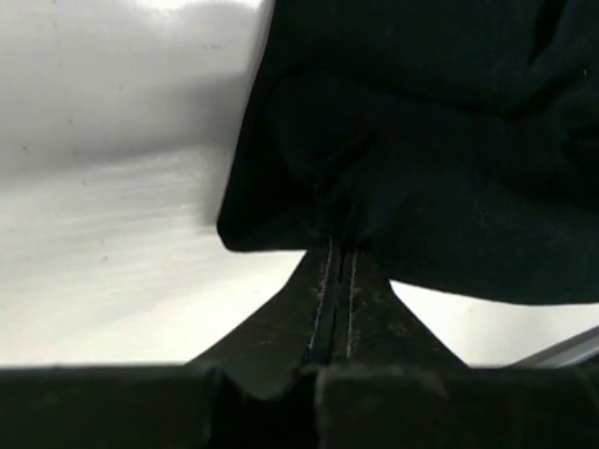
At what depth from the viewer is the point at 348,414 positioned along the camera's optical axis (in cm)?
3.4

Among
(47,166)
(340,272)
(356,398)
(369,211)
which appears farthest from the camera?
(369,211)

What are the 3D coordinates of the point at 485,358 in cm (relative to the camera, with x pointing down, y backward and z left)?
(7.8, -36.2, -10.8)

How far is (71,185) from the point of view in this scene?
0.15 metres

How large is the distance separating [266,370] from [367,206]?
94 mm

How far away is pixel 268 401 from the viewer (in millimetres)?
44

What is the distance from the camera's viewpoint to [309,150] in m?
0.17

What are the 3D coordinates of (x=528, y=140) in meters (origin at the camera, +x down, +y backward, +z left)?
(-0.029, -0.214, -0.081)

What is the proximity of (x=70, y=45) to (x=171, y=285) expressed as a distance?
0.267 feet

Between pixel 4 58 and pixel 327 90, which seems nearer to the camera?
pixel 4 58

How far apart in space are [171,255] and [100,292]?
21mm

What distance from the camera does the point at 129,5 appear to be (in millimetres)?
129

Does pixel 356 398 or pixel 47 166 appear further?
pixel 47 166

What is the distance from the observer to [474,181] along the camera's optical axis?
19.3 cm

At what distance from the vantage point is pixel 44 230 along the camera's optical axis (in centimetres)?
15.5

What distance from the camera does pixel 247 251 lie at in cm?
18.5

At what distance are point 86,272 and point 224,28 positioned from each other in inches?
2.89

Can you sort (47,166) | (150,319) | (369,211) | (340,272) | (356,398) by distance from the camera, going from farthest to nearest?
(150,319) > (369,211) > (47,166) > (340,272) > (356,398)

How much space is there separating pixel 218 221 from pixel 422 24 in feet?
0.26

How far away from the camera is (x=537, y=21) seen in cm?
19.0

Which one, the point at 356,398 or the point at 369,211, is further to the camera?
the point at 369,211

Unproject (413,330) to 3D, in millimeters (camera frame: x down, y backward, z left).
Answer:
(15, -90, -16)

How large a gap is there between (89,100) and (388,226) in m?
0.08
